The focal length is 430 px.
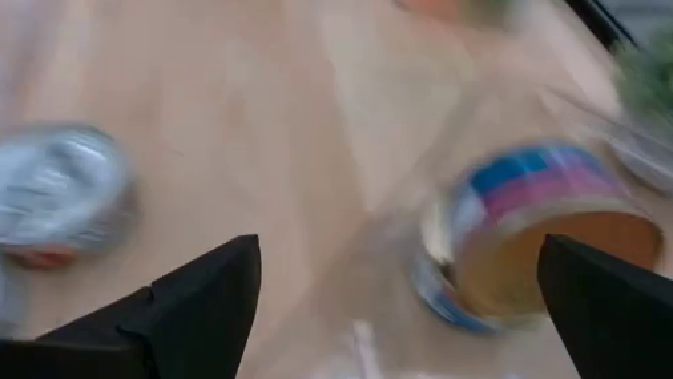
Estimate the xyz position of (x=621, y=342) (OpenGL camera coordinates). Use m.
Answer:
(0.051, -0.027, -0.075)

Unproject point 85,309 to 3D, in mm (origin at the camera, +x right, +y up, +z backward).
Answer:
(-137, -65, -242)

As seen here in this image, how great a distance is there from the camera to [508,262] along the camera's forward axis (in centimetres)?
16.9

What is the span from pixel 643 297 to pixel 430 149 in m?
0.27

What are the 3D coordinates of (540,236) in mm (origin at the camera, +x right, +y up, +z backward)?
(77, -18, -159)

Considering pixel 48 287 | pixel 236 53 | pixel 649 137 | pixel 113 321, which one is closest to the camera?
pixel 113 321

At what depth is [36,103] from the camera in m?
0.33

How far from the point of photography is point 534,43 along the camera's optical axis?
0.43 metres

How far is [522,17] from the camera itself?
0.45 meters

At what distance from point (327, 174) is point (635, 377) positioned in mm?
249

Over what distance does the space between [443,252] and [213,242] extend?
148 millimetres

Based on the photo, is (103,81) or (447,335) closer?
(447,335)

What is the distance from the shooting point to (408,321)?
0.25 metres

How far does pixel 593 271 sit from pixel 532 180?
0.09 metres

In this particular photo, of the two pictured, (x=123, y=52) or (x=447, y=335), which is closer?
(x=447, y=335)

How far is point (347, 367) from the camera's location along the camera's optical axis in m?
0.23

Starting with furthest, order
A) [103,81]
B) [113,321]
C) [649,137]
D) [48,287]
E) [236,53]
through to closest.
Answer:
1. [236,53]
2. [103,81]
3. [649,137]
4. [48,287]
5. [113,321]

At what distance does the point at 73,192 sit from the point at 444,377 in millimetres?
232

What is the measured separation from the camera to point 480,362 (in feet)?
0.79

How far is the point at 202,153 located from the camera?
0.31m

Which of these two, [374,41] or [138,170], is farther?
[374,41]

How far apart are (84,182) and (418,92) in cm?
25.9

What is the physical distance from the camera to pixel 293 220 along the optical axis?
285 mm
